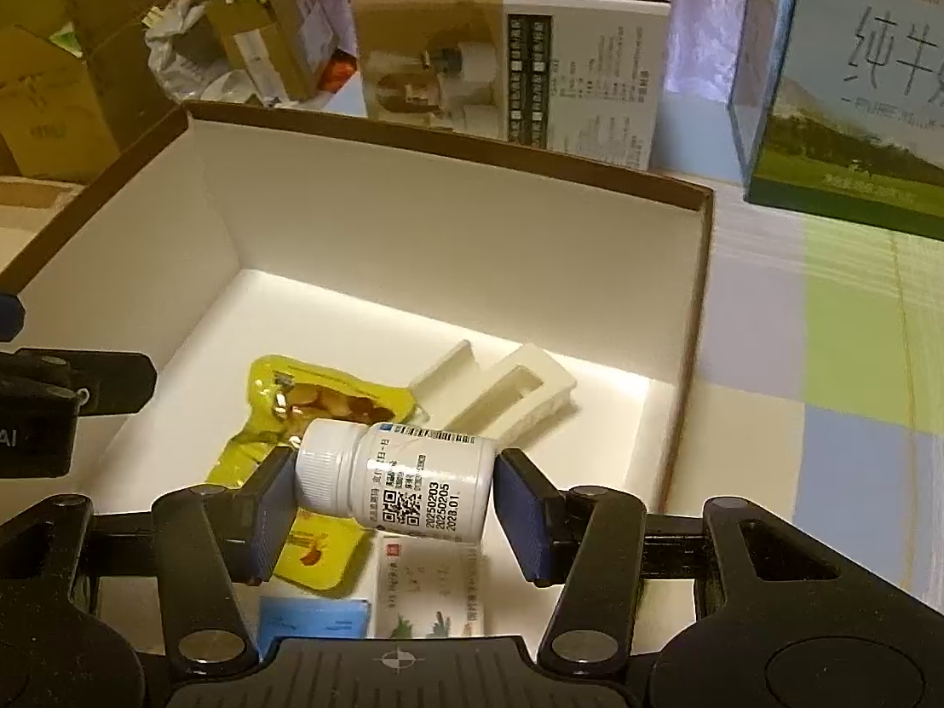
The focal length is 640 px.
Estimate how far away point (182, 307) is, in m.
0.33
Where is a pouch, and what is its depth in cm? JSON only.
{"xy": [280, 420], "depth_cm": 27.6}
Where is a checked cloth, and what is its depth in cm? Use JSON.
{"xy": [894, 369], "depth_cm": 27.1}
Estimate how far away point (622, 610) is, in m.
0.06
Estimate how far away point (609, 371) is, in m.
0.29
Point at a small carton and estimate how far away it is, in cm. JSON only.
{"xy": [429, 595], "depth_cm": 20.9}
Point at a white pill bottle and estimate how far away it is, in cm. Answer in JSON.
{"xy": [400, 480], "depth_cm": 12.6}
